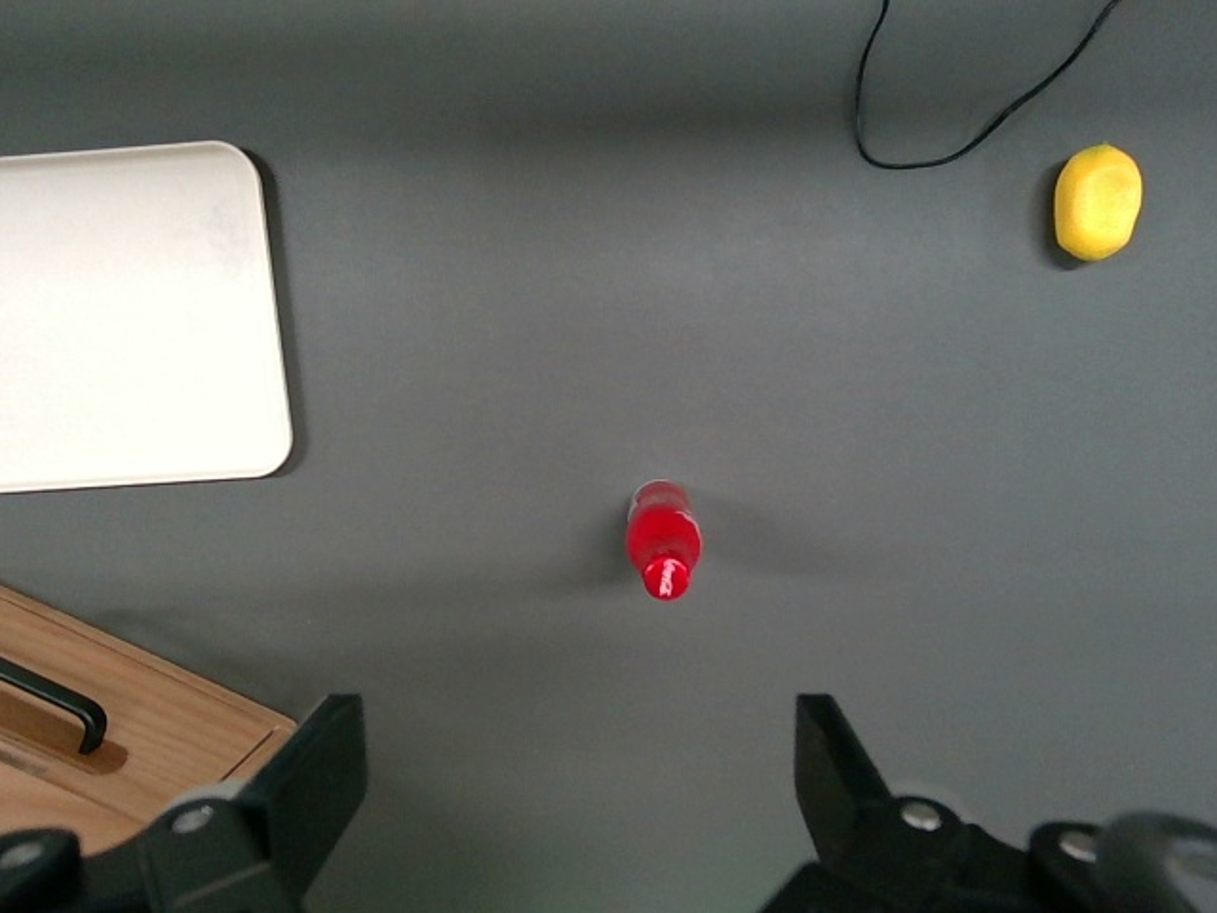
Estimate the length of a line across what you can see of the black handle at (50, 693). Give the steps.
Actual span: about 8.0 cm
Edge pixels: (20, 666), (104, 741)
Apparent span = sqrt((104 - 20)^2 + (741 - 666)^2) = 113 px
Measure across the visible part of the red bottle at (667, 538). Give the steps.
Actual span: about 5.5 cm
Edge pixels: (626, 554), (699, 526)
Apparent span = sqrt((699 - 626)^2 + (554 - 526)^2) = 78 px
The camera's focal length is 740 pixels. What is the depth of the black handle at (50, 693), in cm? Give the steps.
Distance = focal length * actual span / apparent span = 740 * 8.0 / 113 = 52.4 cm
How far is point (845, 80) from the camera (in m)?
0.561
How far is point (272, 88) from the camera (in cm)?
57.1
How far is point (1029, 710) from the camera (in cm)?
63.0
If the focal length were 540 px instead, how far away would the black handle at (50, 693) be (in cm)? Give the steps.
Distance = focal length * actual span / apparent span = 540 * 8.0 / 113 = 38.2 cm
